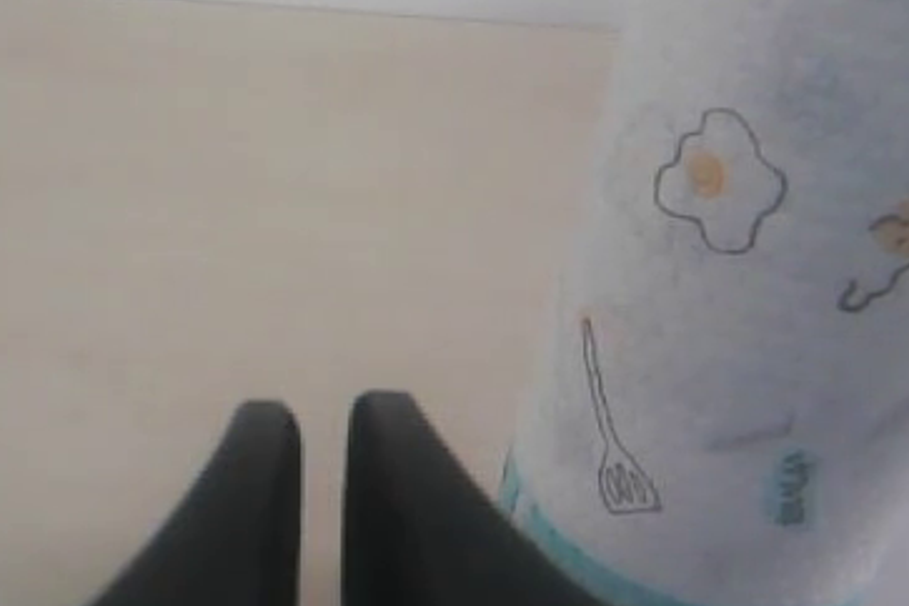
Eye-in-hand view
Operator: Would tapping the towel roll from the left move it closer to the middle of the image?
Robot: no
Operator: A card covers exactly one half of the image, right or left. Which half must it be if the towel roll is showing?
Robot: left
